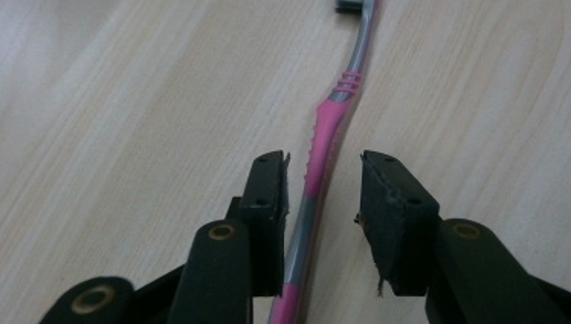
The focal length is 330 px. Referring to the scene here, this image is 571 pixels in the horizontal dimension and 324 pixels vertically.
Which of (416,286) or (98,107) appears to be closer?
(416,286)

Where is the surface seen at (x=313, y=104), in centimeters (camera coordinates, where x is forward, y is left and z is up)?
(13.8, -1.2, 2.4)

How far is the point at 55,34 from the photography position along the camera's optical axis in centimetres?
16.4

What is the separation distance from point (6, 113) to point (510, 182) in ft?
0.733

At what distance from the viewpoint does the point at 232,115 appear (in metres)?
0.143

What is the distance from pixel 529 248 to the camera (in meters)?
0.118

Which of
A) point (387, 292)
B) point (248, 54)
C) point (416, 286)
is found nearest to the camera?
point (416, 286)

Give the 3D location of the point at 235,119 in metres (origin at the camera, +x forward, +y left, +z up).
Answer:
(0.143, 0.021, 0.018)

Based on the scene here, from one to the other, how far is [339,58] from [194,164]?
76 mm

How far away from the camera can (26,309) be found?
0.145 metres

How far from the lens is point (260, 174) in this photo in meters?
0.086

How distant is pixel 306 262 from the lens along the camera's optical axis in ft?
0.417

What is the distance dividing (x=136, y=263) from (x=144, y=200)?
1.02 inches

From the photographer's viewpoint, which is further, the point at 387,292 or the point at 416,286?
the point at 387,292

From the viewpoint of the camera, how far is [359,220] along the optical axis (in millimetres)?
126

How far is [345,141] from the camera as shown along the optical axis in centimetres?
13.4
